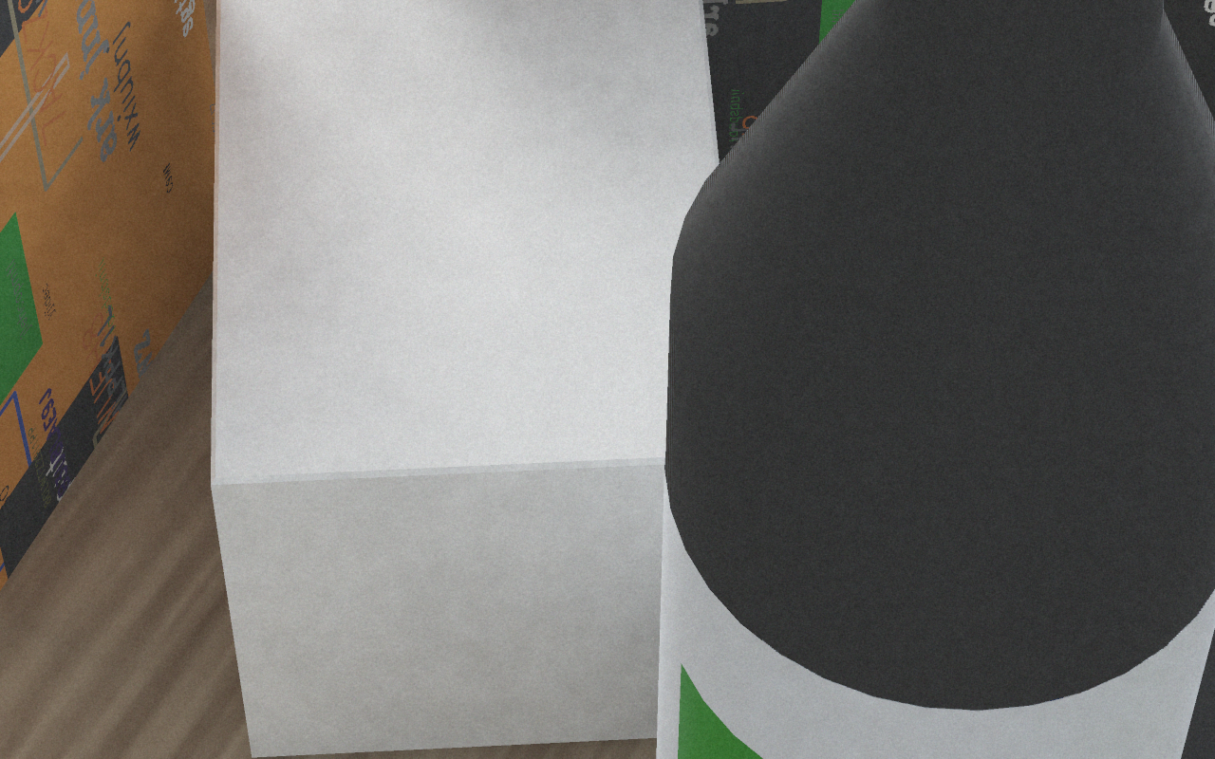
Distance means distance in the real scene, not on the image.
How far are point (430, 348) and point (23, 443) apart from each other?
96mm

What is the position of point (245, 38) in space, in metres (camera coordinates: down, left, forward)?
(-0.058, 0.062, 0.596)

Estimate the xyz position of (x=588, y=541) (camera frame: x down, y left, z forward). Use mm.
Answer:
(26, 3, 559)

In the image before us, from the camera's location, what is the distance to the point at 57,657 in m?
0.619

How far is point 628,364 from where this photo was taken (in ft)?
1.817

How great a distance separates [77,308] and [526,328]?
0.099 meters

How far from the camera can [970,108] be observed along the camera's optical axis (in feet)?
1.253

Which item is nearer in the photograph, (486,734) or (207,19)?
(486,734)

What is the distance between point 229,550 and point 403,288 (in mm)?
51

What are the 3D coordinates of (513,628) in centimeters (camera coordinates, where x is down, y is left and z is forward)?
(4.1, 1.6, 57.8)

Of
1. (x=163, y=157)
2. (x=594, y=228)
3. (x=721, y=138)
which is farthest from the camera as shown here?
(x=721, y=138)

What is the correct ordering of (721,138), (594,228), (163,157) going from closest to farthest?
1. (594,228)
2. (163,157)
3. (721,138)

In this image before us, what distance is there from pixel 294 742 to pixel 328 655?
0.093 feet

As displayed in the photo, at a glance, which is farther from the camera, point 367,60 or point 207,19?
point 207,19

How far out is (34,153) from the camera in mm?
578

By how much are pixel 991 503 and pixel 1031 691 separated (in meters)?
0.039

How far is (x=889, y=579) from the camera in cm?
41.7

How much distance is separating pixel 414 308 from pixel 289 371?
23mm

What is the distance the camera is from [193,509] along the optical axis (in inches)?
25.13

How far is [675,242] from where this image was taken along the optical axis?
569 mm

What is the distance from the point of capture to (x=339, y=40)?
23.45 inches

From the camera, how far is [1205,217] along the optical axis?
0.402m
